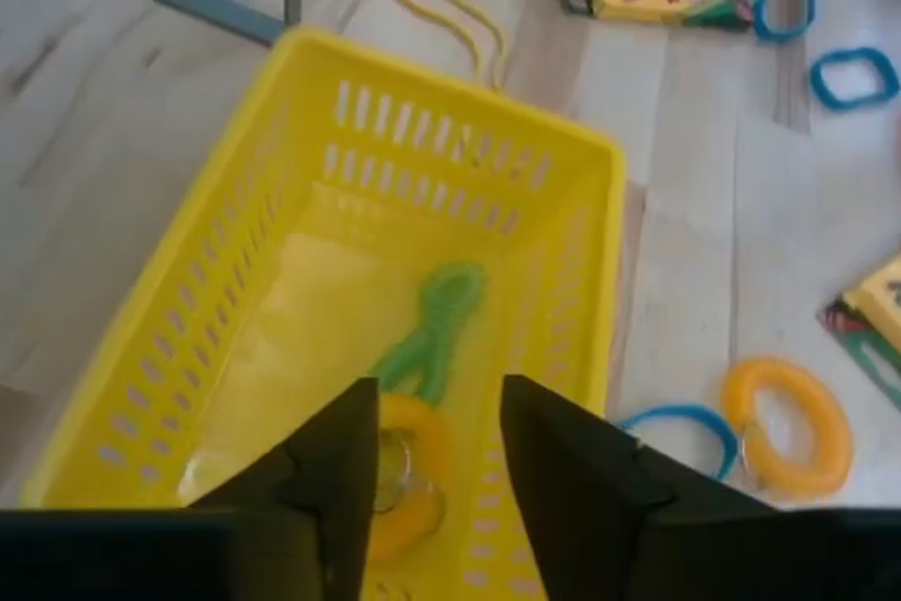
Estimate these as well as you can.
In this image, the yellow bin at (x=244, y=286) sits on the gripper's left.
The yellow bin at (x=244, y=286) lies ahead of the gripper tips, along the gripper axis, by 7.1 cm.
